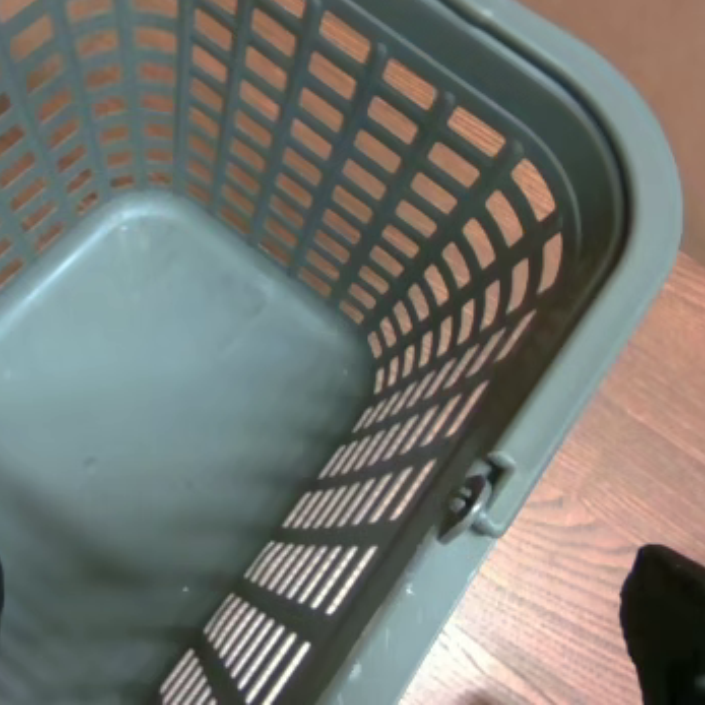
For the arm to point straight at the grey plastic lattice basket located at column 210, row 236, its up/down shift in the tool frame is 0.071m down.
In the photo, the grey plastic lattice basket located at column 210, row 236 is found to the left of the gripper.
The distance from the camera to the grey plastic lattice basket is 0.480m.
